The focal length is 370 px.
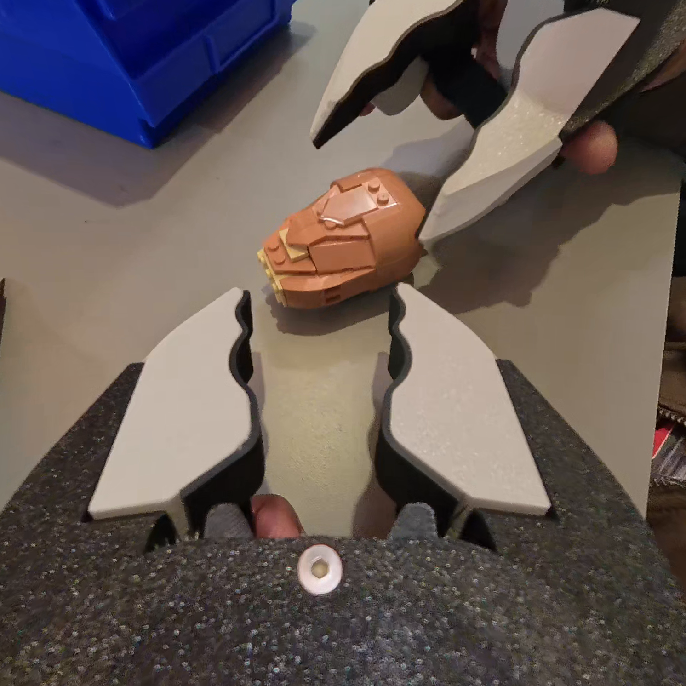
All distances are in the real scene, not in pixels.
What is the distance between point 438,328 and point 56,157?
0.847 feet

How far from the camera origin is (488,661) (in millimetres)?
46

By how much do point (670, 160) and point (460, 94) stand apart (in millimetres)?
181

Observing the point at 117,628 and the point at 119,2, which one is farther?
the point at 119,2

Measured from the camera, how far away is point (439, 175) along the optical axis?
0.753ft

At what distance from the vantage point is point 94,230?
19.3 centimetres

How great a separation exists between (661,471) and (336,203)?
0.188 meters

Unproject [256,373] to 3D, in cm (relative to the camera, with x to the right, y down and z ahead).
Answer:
(-4.0, 1.3, 16.9)

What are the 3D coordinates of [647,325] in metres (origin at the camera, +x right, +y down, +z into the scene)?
(0.152, -0.011, 0.194)

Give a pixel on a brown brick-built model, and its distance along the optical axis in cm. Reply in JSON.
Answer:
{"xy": [343, 239], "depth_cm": 14.9}

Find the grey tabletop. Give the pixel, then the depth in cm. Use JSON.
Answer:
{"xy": [73, 239], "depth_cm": 19.0}

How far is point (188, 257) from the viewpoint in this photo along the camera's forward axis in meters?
0.192

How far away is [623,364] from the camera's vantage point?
185 millimetres

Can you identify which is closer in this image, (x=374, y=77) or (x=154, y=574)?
(x=154, y=574)

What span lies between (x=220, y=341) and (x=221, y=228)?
0.128 metres

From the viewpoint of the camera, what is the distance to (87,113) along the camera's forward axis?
0.212 metres

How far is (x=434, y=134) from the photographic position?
24.6 cm

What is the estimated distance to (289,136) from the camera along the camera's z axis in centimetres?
23.6
